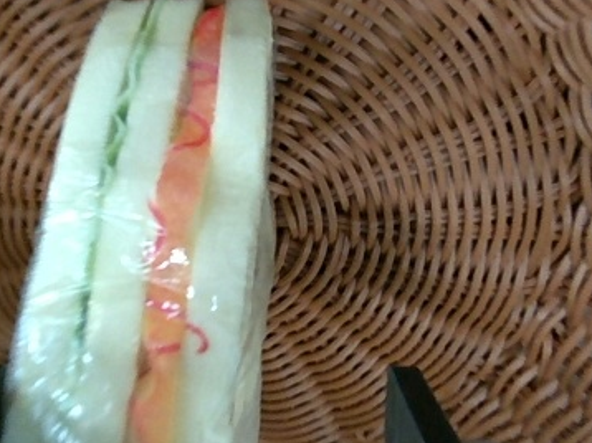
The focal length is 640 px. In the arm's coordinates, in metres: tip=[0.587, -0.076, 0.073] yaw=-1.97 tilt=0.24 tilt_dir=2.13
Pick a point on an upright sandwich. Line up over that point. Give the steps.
Upright sandwich: pixel (156, 311)
Going straight down, the gripper lands at: (203, 375)
Error right in the image ≈ -0.005 m
Error up in the image ≈ 0.029 m
Image right, in the arm's axes = (cos(yaw), sin(yaw)) = (cos(-1.97), sin(-1.97)) = (-0.389, -0.921)
Image up, in the arm's axes = (-sin(yaw), cos(yaw)) = (0.921, -0.389)
Move = error right × image right + error up × image up = -0.005 × (-0.389, -0.921) + 0.029 × (0.921, -0.389) = (0.029, -0.007) m
New position = tip + move = (0.587, -0.076) + (0.029, -0.007) = (0.616, -0.083) m
Length of the move = √(0.029² + (-0.007)²) = 0.030 m
Already lined up (within 0.02 m)? 0.030 ≥ 0.02, so no
